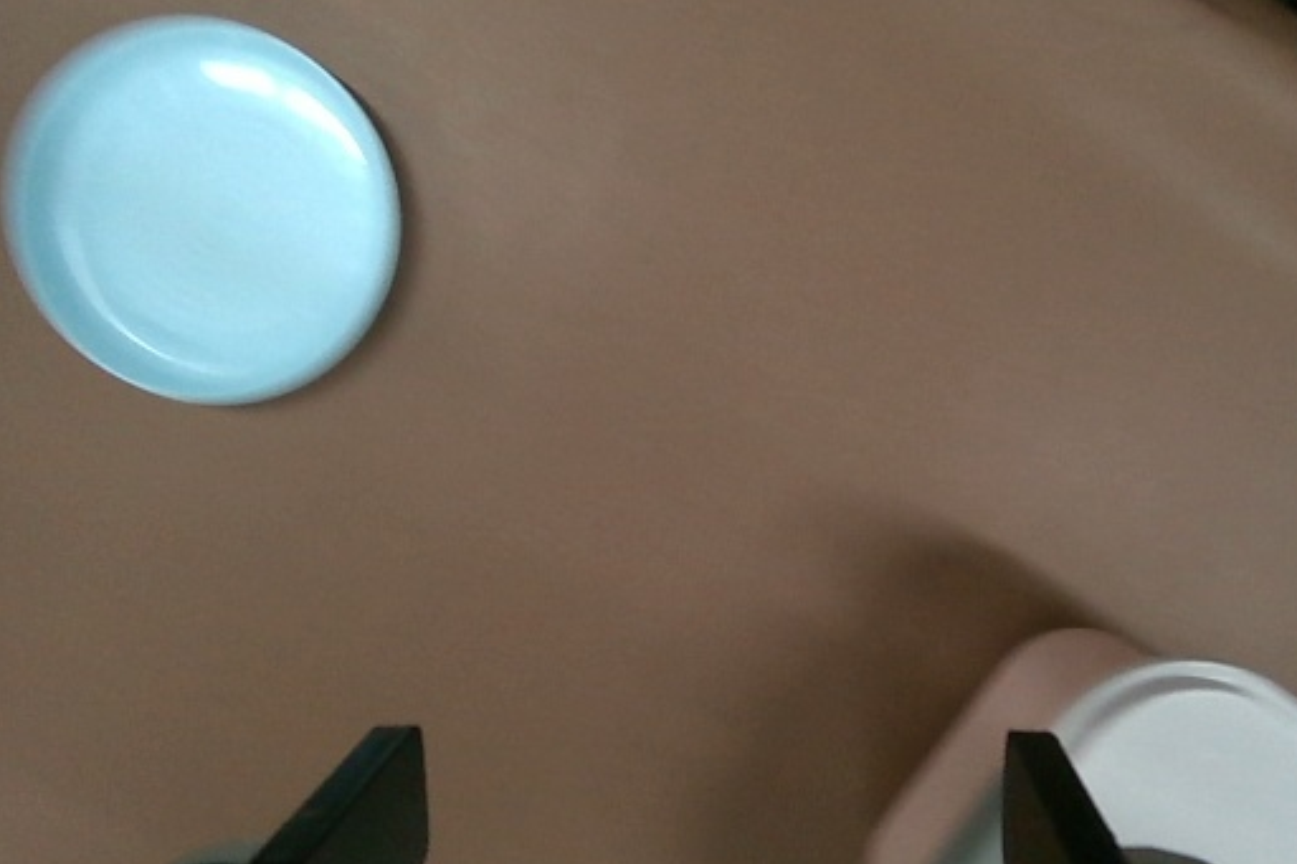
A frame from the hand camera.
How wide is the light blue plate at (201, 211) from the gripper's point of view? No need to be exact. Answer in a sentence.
The light blue plate at (201, 211) is roughly 19 cm across.
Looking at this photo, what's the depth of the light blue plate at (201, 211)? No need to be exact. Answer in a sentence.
The light blue plate at (201, 211) lies at roughly 49 cm from the camera.
